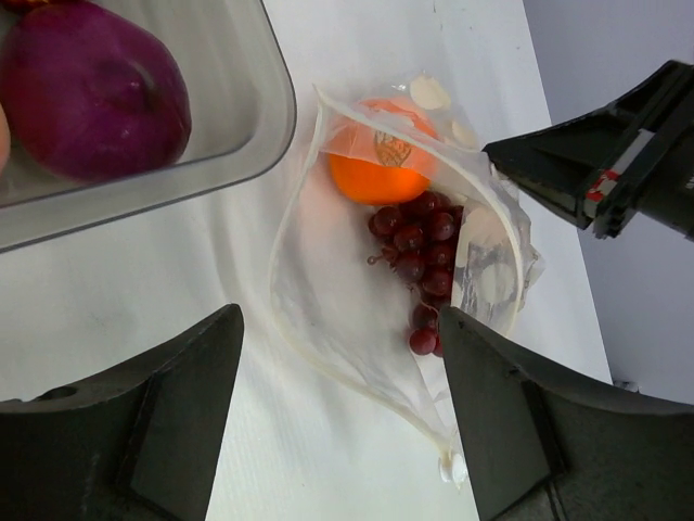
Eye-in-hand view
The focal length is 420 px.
In camera coordinates, the bin wall at (249,119) has a depth of 19 cm.
In camera coordinates, pixel (582,440) has a depth of 6 cm.
In camera coordinates, the bag at (325,293) has a depth of 30 cm.
In camera coordinates, pixel (457,102) has a depth of 44 cm.
In camera coordinates, pixel (567,174) has a depth of 27 cm.
In camera coordinates, pixel (434,484) has a depth of 34 cm.
From where the picture was taken, pixel (234,26) is about 19 cm away.
